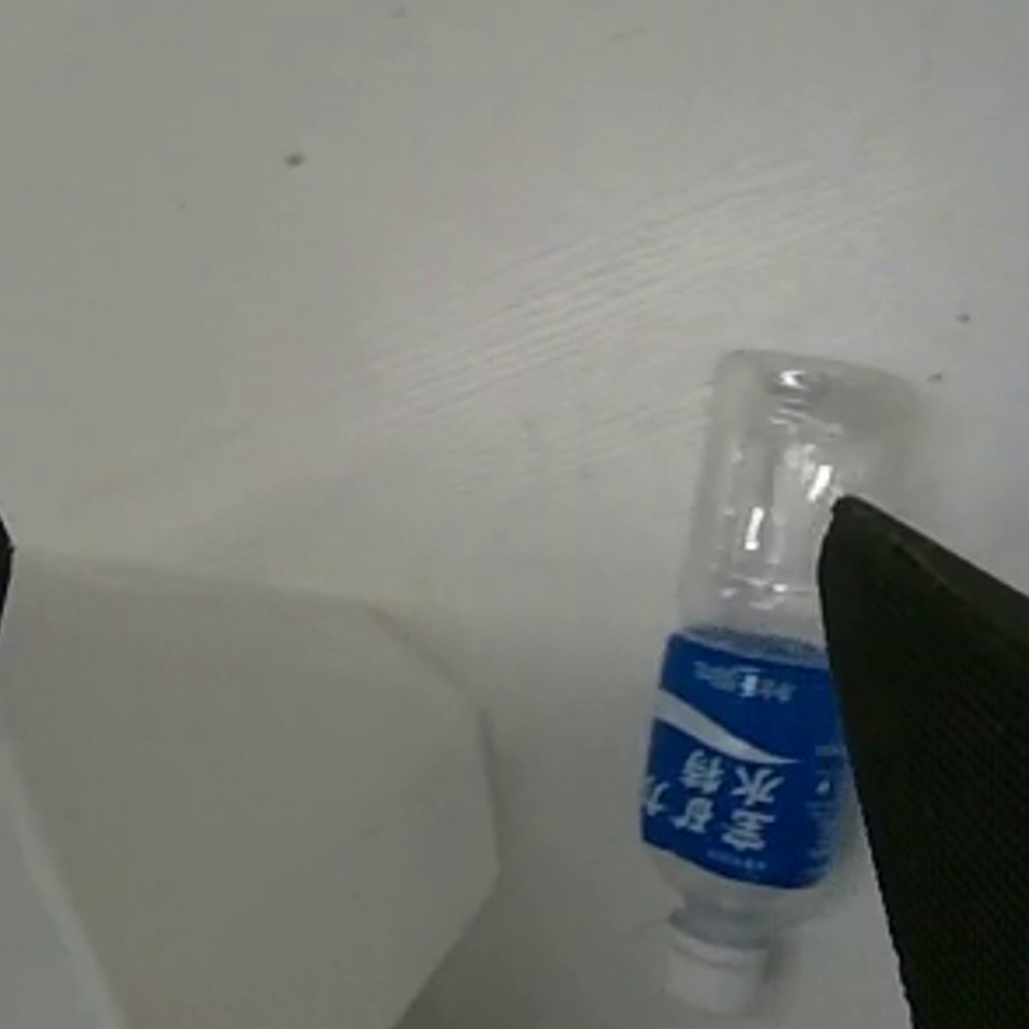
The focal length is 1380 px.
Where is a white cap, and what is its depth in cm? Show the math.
Position in the image: (712, 974)
Opposite edges: (665, 963), (761, 984)
Apparent span = sqrt((761 - 665)^2 + (984 - 963)^2) = 98 px
Actual span: about 3.2 cm
Distance from the camera = focal length * actual span / apparent span = 1380 * 3.2 / 98 = 45.1 cm
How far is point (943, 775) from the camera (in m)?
0.11
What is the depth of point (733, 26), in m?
0.51
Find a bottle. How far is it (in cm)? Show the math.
Position in the image: (803, 432)
Opposite edges: (706, 1010), (816, 361)
Apparent span = sqrt((816 - 706)^2 + (1010 - 361)^2) = 658 px
Actual span: about 22.0 cm
Distance from the camera = focal length * actual span / apparent span = 1380 * 22.0 / 658 = 46.1 cm
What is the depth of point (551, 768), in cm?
49.7
